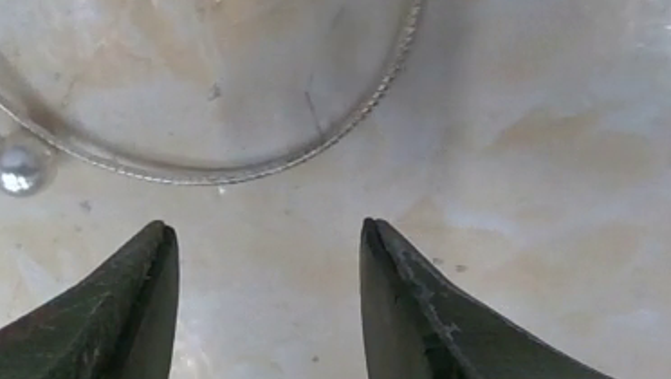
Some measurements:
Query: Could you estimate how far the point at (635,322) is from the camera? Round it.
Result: 18 cm.
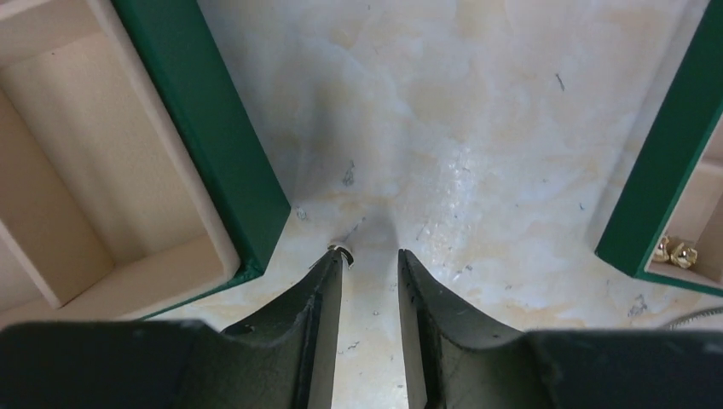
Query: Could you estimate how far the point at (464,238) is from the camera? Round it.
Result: 16 cm.
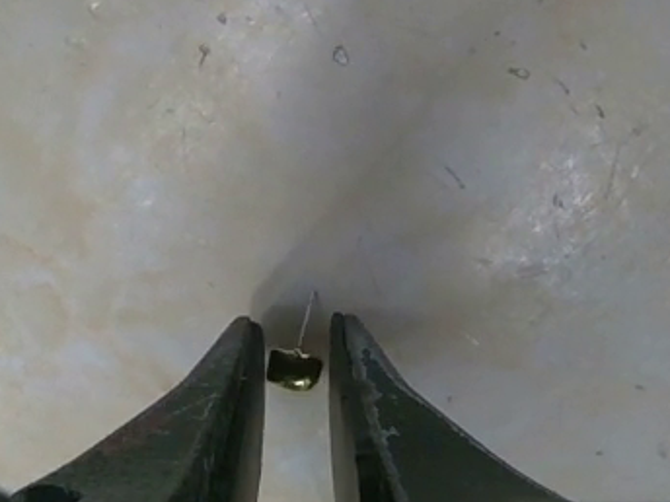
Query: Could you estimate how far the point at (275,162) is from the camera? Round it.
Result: 14 cm.
